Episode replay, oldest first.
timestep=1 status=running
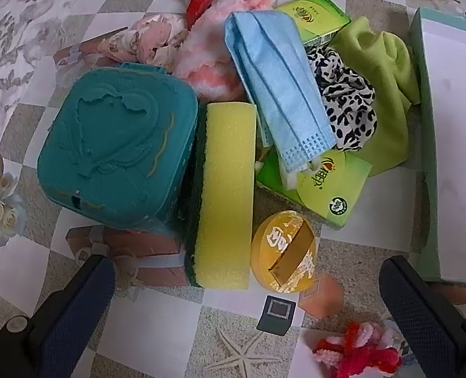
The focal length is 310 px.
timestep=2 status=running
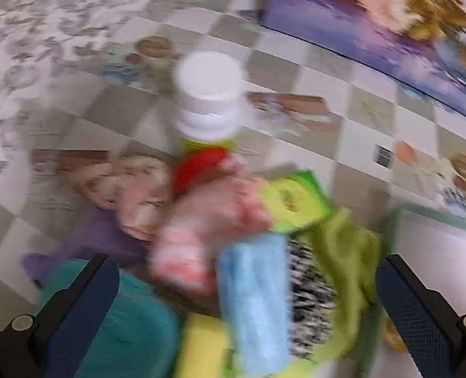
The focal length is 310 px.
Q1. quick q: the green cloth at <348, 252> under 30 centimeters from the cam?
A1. yep

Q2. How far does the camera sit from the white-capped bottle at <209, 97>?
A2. 20.0 centimeters

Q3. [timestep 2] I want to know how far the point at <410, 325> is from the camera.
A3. 7.9 centimeters

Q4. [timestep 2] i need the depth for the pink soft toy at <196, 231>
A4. 20.9 centimeters

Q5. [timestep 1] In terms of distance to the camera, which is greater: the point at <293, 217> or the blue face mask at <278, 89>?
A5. the point at <293, 217>

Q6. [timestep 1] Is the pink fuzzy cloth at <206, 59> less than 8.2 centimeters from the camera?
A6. nope

